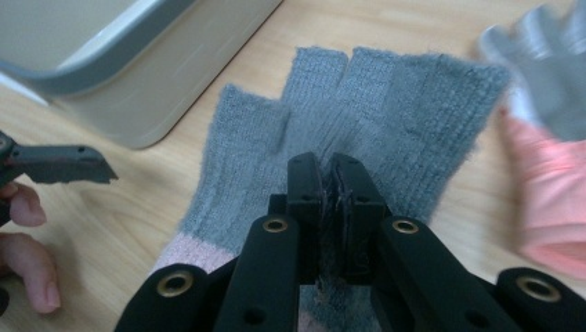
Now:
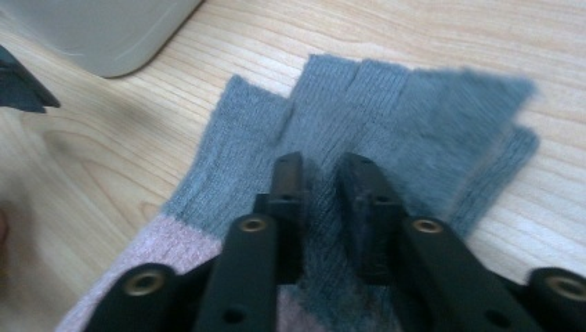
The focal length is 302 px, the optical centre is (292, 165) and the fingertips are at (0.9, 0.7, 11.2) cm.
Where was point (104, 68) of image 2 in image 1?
[133, 144]
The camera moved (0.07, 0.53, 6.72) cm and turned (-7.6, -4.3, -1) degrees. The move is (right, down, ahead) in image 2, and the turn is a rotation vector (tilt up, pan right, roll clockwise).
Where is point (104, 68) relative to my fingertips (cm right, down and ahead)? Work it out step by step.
Match in image 1: (133, 144)
Lens distortion: small
Without the rotation = (133, 144) rotated by (7.6, 4.3, 1) degrees = (159, 102)
Parallax in x = 159 - 104 = 55 px
Pixels from centre = 159 - 292 = -133 px
Depth = (focal length * move right - pixels from centre * move ahead) / parallax = (302 * 0.07 - (-133) * 6.72) / 55 = (21.14 - (-893.76)) / 55 = 914.9 / 55 = 16.6 cm
Right of the camera: about -10.5 cm
Down from the camera: about -5.4 cm
Offset = (right, down, depth) - fingertips = (-10.5, -5.4, 16.6) - (0.9, 0.7, 11.2) = (-11.4, -6.1, 5.4) cm
Is that point where the fingertips would close? no
